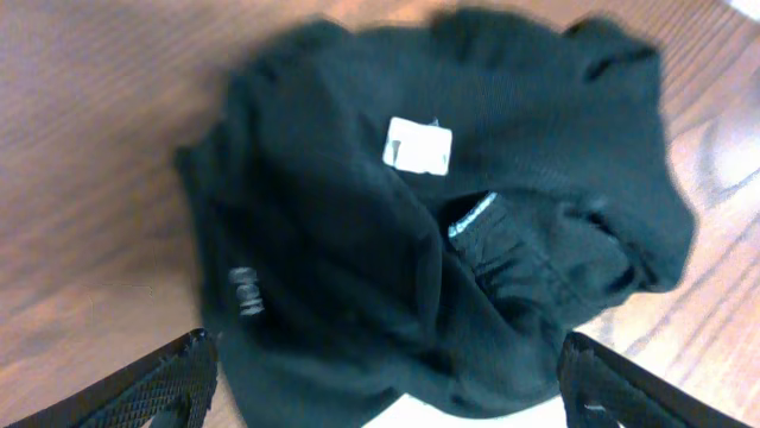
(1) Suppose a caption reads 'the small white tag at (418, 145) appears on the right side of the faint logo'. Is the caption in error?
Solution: no
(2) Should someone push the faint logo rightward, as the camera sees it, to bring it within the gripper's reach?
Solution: yes
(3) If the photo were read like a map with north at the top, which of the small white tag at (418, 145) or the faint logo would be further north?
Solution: the small white tag
